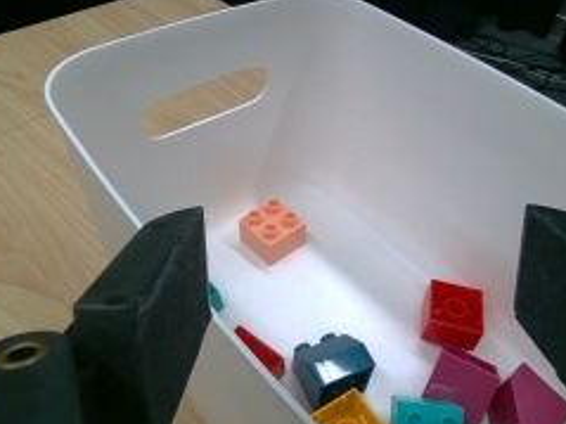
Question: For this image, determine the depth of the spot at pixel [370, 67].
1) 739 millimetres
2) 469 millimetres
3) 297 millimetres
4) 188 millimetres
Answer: 3

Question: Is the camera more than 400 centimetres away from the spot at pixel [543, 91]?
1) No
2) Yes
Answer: 1

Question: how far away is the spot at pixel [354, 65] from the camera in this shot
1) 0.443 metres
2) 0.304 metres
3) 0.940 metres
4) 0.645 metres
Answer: 2

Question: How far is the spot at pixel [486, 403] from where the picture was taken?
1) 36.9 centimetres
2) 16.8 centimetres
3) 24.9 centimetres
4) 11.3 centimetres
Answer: 3

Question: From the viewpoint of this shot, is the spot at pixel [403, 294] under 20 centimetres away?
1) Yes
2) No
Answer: 2

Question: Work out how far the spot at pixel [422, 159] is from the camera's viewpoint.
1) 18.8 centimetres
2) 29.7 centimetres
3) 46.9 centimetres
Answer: 2

